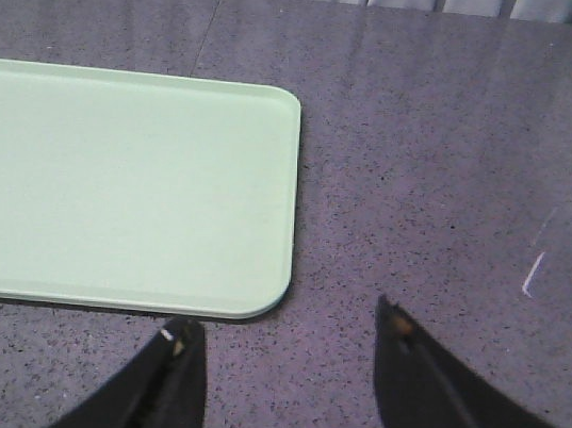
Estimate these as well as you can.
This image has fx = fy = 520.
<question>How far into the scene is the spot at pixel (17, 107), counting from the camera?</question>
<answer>approximately 18.2 inches</answer>
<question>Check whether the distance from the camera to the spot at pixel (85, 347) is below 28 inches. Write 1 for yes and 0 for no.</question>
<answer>1</answer>
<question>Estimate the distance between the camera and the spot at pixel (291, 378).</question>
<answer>approximately 11.8 inches</answer>
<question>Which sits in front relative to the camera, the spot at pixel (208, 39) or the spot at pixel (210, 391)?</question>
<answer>the spot at pixel (210, 391)</answer>
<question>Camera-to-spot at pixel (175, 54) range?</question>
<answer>approximately 22.0 inches</answer>
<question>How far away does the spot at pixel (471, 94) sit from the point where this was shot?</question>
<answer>approximately 21.4 inches</answer>
